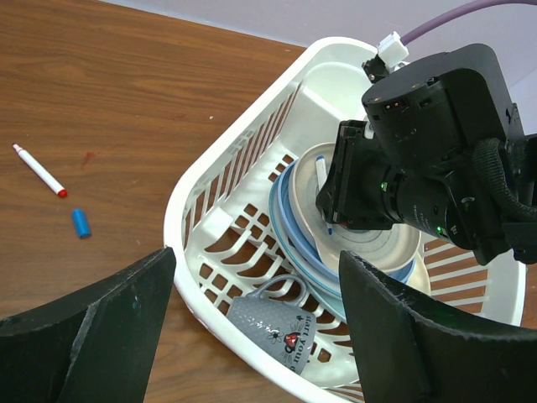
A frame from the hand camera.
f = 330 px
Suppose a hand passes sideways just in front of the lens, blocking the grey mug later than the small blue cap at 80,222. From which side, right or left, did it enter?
Left.
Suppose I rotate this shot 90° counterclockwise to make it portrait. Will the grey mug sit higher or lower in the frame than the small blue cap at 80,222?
Higher.
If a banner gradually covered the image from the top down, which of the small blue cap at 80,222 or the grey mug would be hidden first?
The small blue cap.
